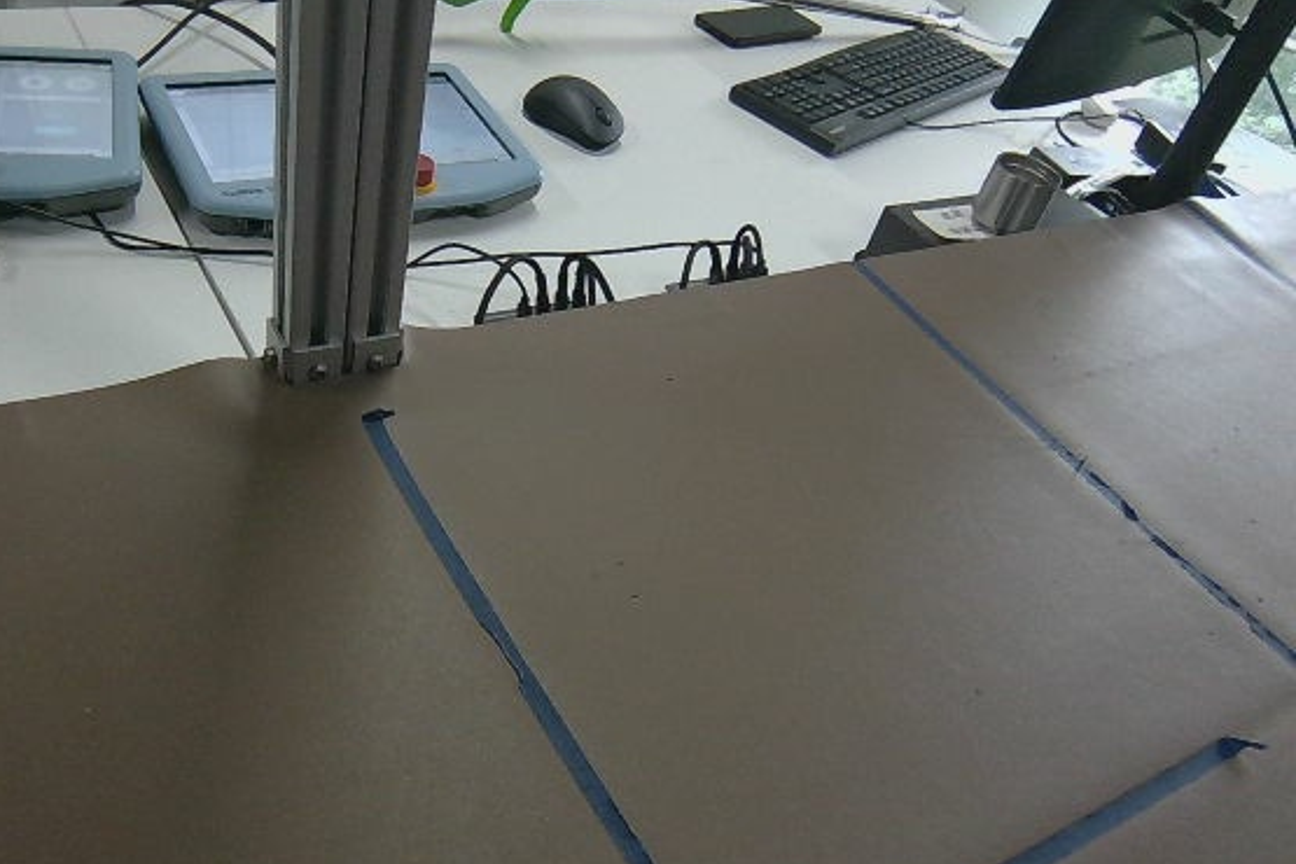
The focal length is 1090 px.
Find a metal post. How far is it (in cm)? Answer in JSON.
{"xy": [353, 15], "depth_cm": 45.0}
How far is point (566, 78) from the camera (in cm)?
107.6
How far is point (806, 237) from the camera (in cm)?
101.1
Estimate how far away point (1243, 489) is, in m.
0.685
